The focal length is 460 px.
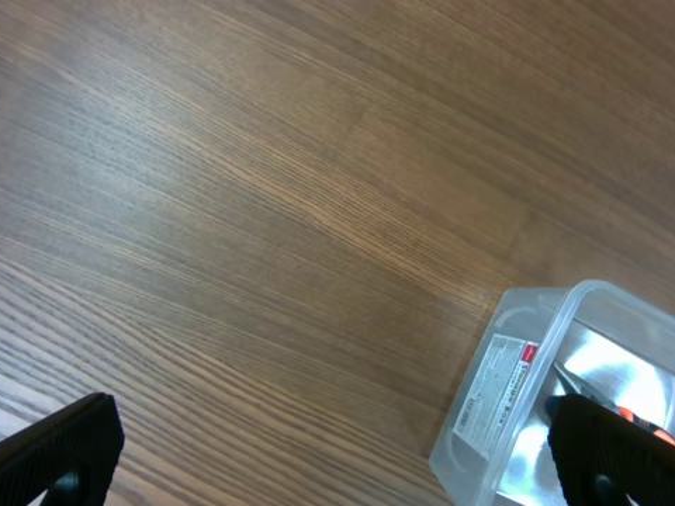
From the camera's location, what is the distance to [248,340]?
0.337m

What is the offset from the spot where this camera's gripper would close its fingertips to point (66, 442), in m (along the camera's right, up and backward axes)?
(-0.046, 0.002, 0.018)

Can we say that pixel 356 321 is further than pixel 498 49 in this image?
No

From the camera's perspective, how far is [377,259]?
0.356m

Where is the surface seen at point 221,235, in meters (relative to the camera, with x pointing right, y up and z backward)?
(-0.085, 0.013, -0.334)

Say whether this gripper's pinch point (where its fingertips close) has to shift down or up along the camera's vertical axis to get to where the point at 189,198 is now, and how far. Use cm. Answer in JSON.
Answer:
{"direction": "up", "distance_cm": 7.3}

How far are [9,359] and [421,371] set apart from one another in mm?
295

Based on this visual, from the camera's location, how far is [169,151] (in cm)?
32.8

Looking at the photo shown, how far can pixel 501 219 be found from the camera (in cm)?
37.6

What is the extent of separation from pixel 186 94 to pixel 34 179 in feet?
0.389

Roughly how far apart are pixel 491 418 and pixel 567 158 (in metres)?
0.231

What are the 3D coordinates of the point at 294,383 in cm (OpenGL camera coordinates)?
(-3.2, -9.8, -34.3)

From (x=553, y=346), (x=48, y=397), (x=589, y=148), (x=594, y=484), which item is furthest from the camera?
(x=589, y=148)

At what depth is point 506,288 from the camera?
376 millimetres

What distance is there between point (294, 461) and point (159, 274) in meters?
0.172

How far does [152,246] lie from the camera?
0.325 meters

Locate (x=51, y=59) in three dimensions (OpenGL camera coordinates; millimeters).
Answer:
(-198, 134, -314)

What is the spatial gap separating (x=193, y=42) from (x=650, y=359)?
463 millimetres

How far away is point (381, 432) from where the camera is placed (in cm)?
35.6

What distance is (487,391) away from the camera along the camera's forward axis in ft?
1.054

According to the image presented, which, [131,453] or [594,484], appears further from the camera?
[131,453]

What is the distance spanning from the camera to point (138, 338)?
32.3 cm

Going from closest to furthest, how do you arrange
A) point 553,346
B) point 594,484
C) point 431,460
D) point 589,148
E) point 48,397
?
point 594,484
point 553,346
point 48,397
point 431,460
point 589,148

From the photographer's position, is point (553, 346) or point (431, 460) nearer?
point (553, 346)

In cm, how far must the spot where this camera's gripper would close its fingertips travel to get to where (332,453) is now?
28.0

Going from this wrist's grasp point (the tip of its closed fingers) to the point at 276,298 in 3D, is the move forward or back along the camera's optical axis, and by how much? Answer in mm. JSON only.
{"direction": "forward", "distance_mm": 246}
